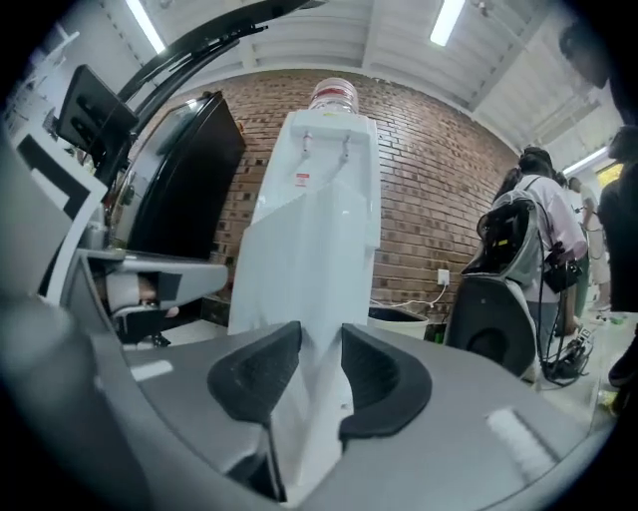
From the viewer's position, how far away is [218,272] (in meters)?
0.12

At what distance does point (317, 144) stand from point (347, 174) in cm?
13.9

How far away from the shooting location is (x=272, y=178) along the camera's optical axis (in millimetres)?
341

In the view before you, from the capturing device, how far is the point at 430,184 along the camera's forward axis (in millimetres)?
791

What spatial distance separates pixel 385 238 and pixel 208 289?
2.479 ft

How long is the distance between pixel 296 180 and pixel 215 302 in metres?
0.68

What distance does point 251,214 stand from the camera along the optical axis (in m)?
0.72

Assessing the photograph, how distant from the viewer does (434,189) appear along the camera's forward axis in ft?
2.58

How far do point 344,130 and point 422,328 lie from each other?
23.08 inches

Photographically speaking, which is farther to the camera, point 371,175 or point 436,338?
point 436,338

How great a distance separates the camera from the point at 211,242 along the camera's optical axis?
2.180 ft

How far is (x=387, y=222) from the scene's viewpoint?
737mm

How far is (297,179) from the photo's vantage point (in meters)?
0.37

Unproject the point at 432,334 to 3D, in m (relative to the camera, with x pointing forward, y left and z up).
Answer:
(0.633, -0.600, -0.438)

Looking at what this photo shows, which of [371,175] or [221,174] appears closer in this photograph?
[371,175]

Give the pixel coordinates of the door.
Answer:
[310,270]

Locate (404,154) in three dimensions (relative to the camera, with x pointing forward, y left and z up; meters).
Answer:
(0.821, -0.565, 0.657)

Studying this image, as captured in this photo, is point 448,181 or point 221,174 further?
point 448,181
